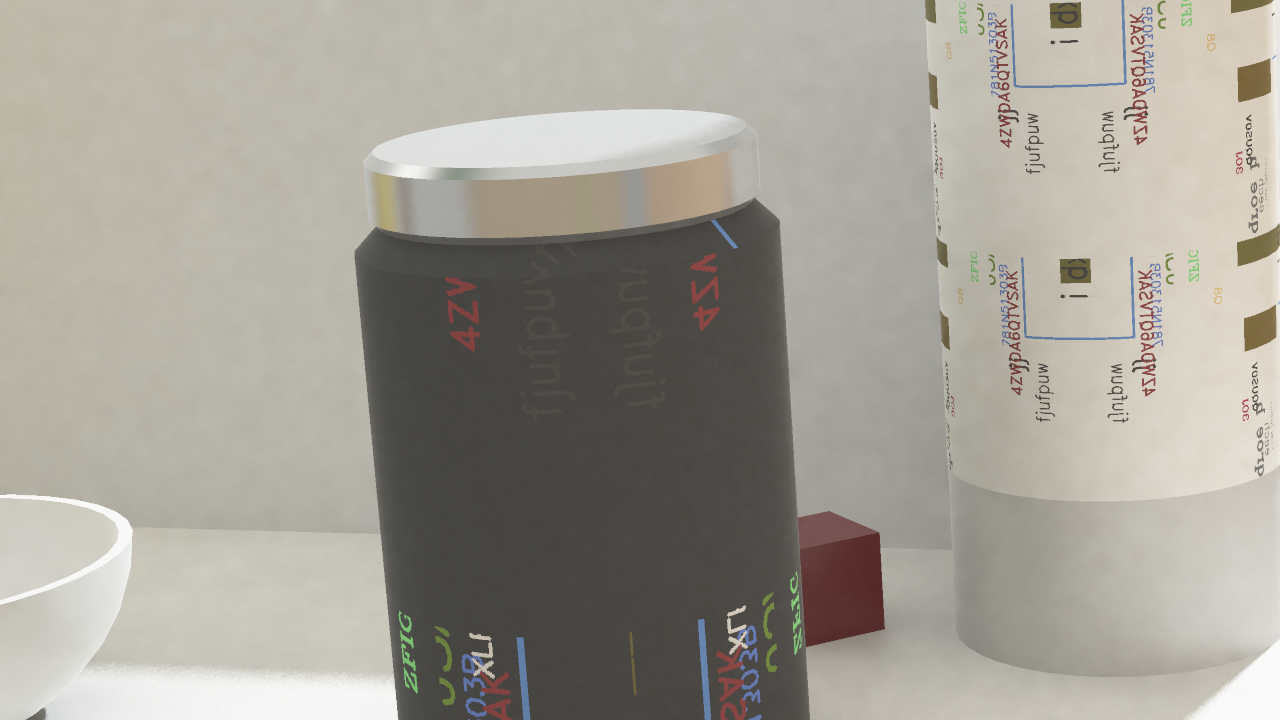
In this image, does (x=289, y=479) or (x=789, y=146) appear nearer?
(x=789, y=146)

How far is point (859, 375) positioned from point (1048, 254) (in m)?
0.124

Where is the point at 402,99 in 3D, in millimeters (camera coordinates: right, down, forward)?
(-63, -69, 744)

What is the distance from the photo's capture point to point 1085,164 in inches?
23.46

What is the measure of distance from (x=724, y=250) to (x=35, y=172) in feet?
1.017

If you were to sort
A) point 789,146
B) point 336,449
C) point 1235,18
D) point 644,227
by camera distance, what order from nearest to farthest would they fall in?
point 644,227 → point 1235,18 → point 789,146 → point 336,449

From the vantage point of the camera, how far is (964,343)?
62.6 centimetres

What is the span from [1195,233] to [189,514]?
1.050 feet

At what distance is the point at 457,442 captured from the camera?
53.9 centimetres

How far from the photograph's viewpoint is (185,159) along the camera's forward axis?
0.769 metres

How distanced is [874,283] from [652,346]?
0.191 m

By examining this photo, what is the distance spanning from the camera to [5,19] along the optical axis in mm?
778

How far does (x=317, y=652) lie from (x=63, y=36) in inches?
7.95

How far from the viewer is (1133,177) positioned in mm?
595

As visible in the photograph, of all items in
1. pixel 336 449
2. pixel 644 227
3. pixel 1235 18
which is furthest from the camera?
pixel 336 449

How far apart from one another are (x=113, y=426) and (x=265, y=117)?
104 mm

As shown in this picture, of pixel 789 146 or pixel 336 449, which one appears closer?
pixel 789 146

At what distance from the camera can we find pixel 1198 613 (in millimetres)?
618

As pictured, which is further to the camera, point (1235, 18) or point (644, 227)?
point (1235, 18)

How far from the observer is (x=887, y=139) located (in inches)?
27.71

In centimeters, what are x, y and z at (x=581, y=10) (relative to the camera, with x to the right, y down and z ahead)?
(-1.5, -8.9, 72.2)

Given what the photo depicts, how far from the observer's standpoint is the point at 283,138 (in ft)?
2.488

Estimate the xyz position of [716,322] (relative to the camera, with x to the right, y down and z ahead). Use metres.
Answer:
(0.015, -0.007, 0.539)
